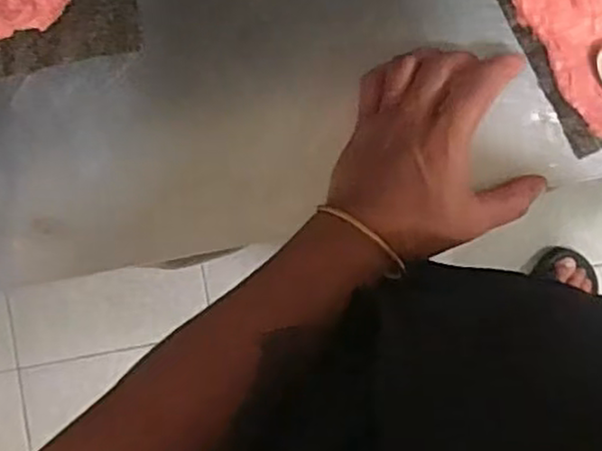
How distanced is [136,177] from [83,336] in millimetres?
937

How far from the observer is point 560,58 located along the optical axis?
18.24 inches

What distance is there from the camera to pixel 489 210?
0.441 meters

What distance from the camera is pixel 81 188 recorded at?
1.808 ft

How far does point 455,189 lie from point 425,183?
0.062 feet

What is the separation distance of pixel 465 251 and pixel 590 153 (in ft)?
2.520

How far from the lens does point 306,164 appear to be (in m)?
0.504

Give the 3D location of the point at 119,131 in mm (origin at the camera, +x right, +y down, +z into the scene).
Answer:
(-139, -74, 536)

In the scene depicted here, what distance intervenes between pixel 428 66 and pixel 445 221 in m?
0.100

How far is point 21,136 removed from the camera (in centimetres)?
54.9

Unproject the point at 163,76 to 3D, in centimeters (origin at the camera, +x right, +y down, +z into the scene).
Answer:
(-10.2, -11.3, 51.7)

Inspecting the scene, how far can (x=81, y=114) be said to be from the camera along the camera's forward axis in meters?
0.538

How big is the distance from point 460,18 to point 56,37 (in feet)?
0.991

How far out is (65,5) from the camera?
0.515 meters

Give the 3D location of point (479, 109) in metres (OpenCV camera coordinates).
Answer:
(0.110, -0.072, 0.423)

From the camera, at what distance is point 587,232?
1.234 m

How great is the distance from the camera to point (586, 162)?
1.565ft
